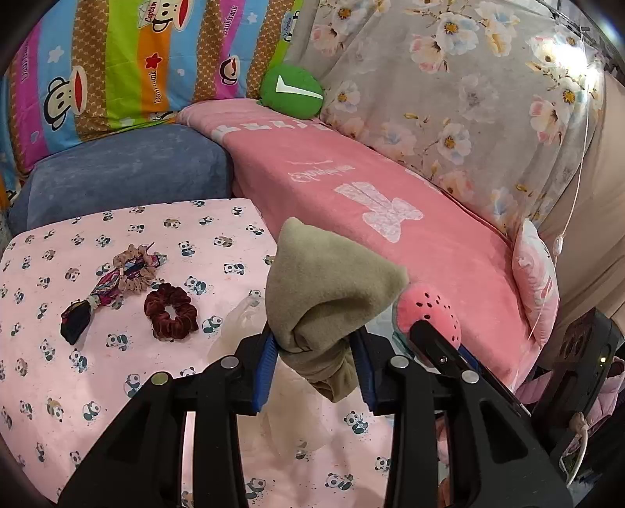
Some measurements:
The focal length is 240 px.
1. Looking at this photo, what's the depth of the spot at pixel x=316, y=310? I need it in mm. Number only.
86
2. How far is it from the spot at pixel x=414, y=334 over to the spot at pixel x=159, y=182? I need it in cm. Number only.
72.1
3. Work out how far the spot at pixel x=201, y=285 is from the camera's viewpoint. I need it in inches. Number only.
13.4
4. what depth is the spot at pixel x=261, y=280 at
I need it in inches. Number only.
15.4
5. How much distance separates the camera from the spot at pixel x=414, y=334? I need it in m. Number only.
0.155
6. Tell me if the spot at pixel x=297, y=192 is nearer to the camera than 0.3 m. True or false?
False.
